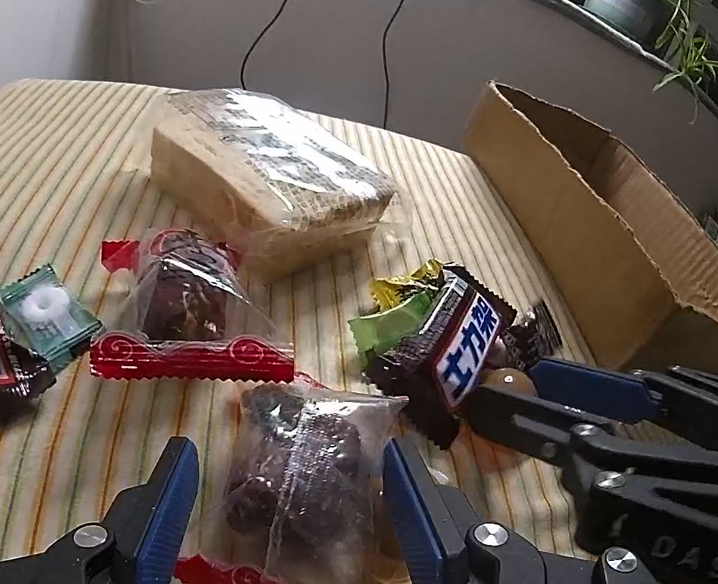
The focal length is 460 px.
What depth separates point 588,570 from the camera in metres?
0.067

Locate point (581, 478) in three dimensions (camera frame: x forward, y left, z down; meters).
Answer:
(0.103, -0.060, 0.046)

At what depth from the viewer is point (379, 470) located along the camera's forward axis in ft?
0.357

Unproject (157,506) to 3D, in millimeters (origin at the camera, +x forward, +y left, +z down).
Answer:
(79, 40, 44)

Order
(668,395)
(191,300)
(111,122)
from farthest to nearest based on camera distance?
(111,122) > (668,395) > (191,300)

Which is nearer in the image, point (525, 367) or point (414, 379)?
point (414, 379)

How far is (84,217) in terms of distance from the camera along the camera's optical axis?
0.177 meters

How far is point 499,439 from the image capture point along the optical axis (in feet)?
0.471

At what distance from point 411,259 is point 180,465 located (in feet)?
0.530

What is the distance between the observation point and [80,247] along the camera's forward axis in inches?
6.48

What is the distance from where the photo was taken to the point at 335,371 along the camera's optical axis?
0.165m

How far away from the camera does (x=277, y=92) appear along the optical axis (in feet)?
1.917

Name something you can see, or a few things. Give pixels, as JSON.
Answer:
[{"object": "green-wrapped ring mint", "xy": [48, 312]}, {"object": "clear red-edged date packet", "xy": [189, 312]}]

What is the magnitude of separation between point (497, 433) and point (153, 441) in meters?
0.110

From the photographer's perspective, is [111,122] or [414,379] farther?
[111,122]

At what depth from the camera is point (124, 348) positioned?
0.103 meters

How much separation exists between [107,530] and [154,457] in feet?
0.171

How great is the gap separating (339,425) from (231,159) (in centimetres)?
12.3
